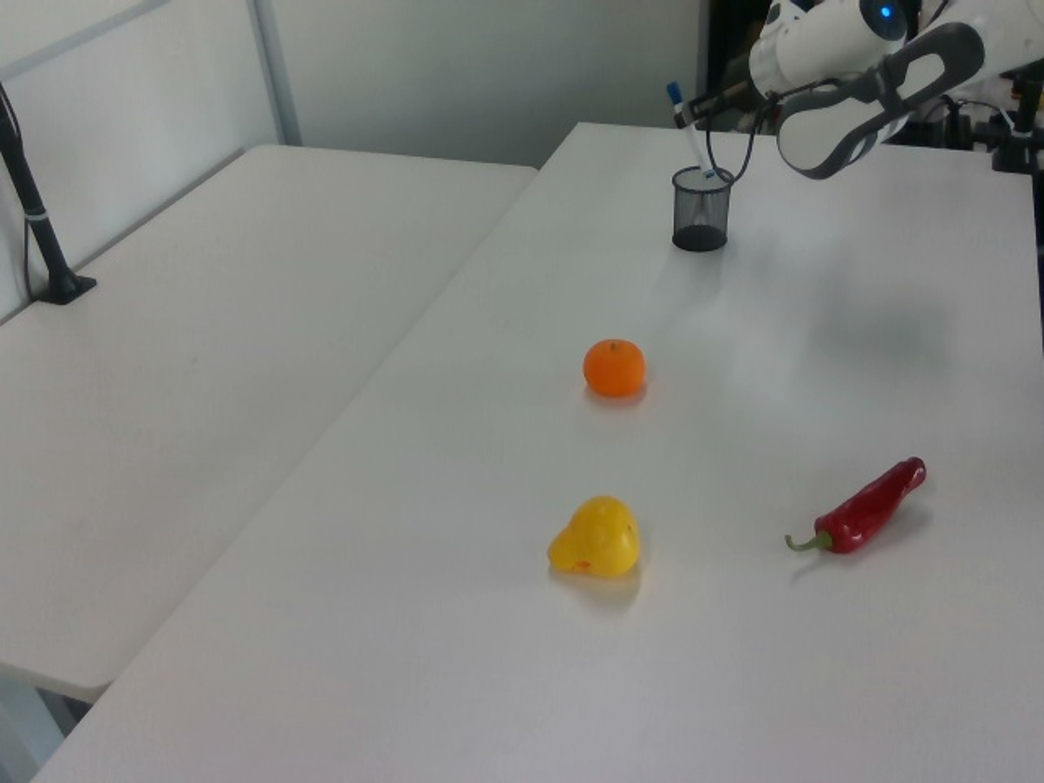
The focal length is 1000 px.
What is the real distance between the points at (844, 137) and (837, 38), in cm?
12.4
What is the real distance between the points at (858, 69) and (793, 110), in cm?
10.0
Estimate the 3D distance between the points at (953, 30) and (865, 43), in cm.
14.3
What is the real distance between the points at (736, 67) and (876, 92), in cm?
26.4
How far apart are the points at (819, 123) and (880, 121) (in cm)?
6.7
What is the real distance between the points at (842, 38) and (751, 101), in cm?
17.1
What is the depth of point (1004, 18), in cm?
96.8
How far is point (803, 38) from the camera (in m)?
1.169
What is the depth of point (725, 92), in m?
1.301
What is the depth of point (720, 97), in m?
1.310
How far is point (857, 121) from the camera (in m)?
1.087
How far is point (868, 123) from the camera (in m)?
1.080
